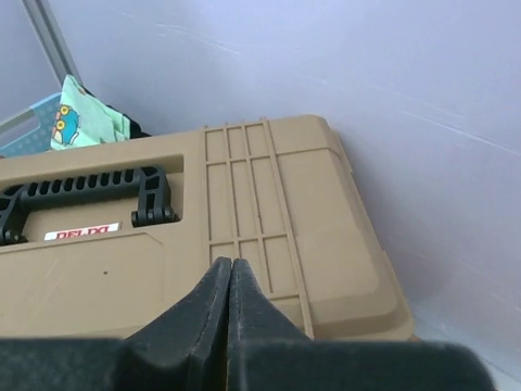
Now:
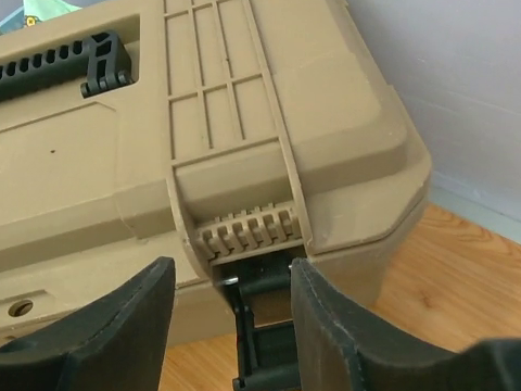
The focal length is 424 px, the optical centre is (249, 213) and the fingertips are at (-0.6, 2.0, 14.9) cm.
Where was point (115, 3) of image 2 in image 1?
[163, 140]
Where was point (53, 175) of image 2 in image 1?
[106, 295]
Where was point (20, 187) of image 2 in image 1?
[74, 302]
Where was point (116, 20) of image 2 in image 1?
[163, 156]
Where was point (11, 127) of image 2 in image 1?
[68, 243]
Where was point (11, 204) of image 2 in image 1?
[66, 317]
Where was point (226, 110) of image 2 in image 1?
[257, 262]
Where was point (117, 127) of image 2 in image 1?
[164, 260]
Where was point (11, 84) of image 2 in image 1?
[66, 197]
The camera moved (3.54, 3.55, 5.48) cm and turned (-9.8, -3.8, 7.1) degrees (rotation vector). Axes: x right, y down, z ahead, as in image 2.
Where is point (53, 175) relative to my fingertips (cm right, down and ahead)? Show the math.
Same point in image 1: (106, 295)
Lens distortion: small
With the camera's turn undone = (106, 295) rotated by (9.8, 3.8, -7.1) degrees = (146, 235)
Shift in x = 146 - 53 = 93 px
Pixels from centre = 146 - 249 = -103 px
Depth = (focal length · move right - pixels from centre · move ahead) / shift = (424 · 3.54 - (-103) · 5.48) / 93 = (1500.96 - (-564.44)) / 93 = 2065.4 / 93 = 22.2 cm
Right of the camera = (x - centre x) · depth / focal length = (53 - 249) · 22.2 / 424 = -10.3 cm
Down from the camera = (y - centre y) · depth / focal length = (175 - 213) · 22.2 / 424 = -2.0 cm
Offset = (right, down, depth) - fingertips = (-10.3, -2.0, 22.2) - (-0.6, 2.0, 14.9) = (-9.7, -4.0, 7.3) cm
If I closed now, would that point be between the fingertips? no
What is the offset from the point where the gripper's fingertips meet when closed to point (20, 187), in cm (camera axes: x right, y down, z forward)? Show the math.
Same point in image 1: (74, 302)
Lens distortion: small
With the camera's turn undone = (74, 302) rotated by (9.8, 3.8, -7.1) degrees = (117, 245)
Shift in x = 117 - 20 = 97 px
Pixels from centre = 117 - 249 = -132 px
Depth = (focal length · move right - pixels from centre · move ahead) / shift = (424 · 3.54 - (-132) · 5.48) / 97 = (1500.96 - (-723.36)) / 97 = 2224.32 / 97 = 22.9 cm
Right of the camera = (x - centre x) · depth / focal length = (20 - 249) · 22.9 / 424 = -12.4 cm
Down from the camera = (y - centre y) · depth / focal length = (187 - 213) · 22.9 / 424 = -1.4 cm
Offset = (right, down, depth) - fingertips = (-12.4, -1.4, 22.9) - (-0.6, 2.0, 14.9) = (-11.8, -3.4, 8.0) cm
If I closed now, would that point be between the fingertips? no
